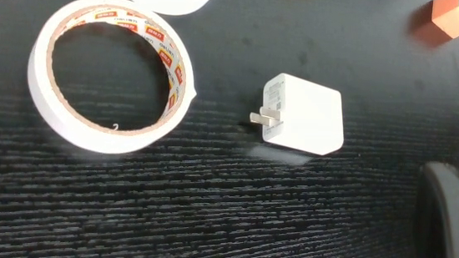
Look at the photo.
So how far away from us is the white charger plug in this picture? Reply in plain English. The distance between the lens and the white charger plug is 35.3cm.
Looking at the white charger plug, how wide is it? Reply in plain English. The white charger plug has a width of 6.2cm.
